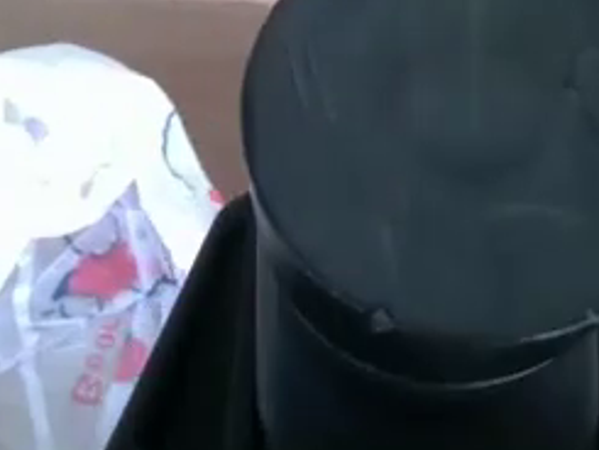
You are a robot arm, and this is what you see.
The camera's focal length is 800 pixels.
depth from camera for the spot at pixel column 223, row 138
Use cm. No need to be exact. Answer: The spot at pixel column 223, row 138 sits about 55 cm away.
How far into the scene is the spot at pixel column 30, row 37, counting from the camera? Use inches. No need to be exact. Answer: The camera is 25 in from the spot at pixel column 30, row 37.
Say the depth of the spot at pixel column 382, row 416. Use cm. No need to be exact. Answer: Roughly 8 cm.
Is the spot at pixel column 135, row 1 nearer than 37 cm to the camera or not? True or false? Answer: false
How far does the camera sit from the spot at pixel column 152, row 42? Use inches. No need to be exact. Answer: 24 in, roughly.
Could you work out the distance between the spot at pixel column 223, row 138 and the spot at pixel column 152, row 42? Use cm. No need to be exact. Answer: roughly 11 cm
